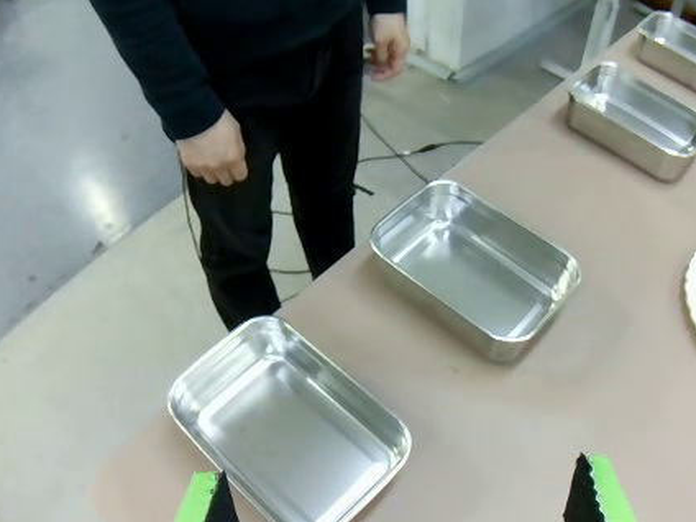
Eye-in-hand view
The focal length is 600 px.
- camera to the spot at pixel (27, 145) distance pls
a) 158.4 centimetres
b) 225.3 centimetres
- b)
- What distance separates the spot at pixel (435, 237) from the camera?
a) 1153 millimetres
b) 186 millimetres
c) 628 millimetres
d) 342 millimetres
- c)
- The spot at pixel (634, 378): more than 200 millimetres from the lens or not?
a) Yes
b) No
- a)
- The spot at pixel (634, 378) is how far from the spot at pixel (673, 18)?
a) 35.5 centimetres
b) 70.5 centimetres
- b)
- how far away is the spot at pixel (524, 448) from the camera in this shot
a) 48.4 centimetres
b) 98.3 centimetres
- a)
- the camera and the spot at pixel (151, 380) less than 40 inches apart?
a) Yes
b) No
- b)
